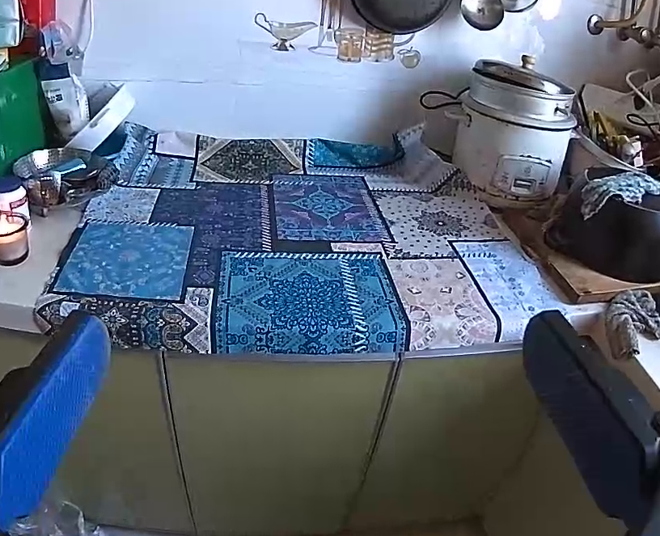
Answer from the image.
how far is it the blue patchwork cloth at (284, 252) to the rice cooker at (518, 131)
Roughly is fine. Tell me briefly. Estimated: 19 inches.
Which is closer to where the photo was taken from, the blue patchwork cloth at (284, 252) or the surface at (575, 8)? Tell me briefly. It's the blue patchwork cloth at (284, 252).
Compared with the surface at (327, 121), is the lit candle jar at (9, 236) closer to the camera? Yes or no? Yes.
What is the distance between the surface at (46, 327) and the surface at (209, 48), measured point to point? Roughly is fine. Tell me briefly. I get 26 inches.
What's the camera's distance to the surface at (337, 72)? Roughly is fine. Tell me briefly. About 39 inches.
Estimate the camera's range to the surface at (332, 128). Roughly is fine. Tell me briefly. Roughly 42 inches from the viewpoint.
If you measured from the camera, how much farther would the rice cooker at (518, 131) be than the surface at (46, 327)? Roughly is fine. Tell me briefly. It's 10 inches farther away.
